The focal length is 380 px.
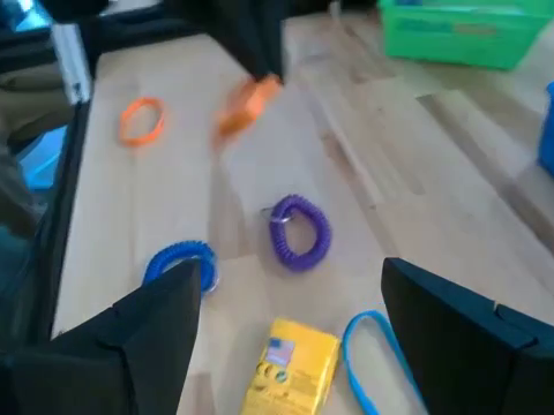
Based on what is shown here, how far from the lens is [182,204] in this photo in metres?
0.289

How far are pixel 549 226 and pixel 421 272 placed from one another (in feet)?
0.703

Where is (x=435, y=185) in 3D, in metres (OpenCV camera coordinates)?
(0.119, -0.017, 0.284)

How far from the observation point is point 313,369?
7.51 inches

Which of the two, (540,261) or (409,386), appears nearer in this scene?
(409,386)

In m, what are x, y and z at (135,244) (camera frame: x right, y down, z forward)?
(-0.102, 0.027, 0.267)

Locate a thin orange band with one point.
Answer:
(251, 103)

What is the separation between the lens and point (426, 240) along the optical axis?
253 millimetres

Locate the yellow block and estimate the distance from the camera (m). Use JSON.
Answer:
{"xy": [290, 363], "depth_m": 0.193}

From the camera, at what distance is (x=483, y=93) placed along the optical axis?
35.4 cm

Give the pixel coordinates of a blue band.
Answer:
[372,345]

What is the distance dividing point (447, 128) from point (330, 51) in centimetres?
17.3

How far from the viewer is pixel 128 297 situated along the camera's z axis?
7.7cm

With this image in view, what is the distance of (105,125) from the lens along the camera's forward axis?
0.366 meters

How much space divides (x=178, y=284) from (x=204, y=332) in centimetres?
14.9

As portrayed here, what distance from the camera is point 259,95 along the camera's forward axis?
0.150m

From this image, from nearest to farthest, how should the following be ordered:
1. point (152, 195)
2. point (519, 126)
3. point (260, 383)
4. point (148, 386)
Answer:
point (148, 386)
point (260, 383)
point (152, 195)
point (519, 126)

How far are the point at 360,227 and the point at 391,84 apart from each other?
18.4 centimetres

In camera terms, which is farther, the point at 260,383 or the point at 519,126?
the point at 519,126

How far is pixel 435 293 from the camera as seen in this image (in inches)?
3.22
